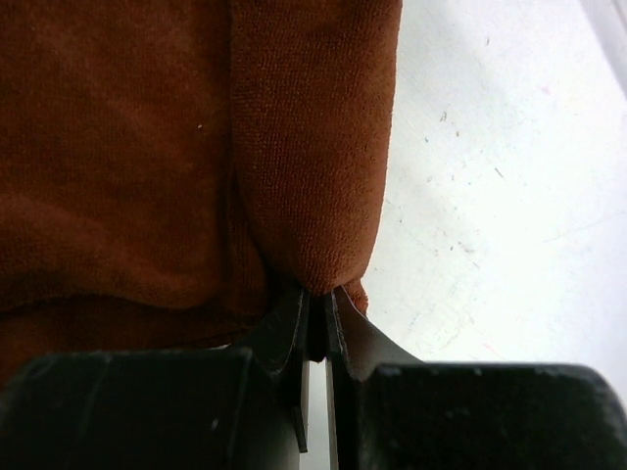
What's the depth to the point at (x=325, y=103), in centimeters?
14 centimeters or so.
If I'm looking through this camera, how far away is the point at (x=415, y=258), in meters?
Maybe 0.22 meters.
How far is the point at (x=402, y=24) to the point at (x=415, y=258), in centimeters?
I get 13 centimeters.
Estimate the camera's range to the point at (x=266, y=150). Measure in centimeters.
Close to 14 centimeters.
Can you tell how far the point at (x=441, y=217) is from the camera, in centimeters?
Its depth is about 23 centimeters.
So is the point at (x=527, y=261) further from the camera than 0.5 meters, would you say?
nope
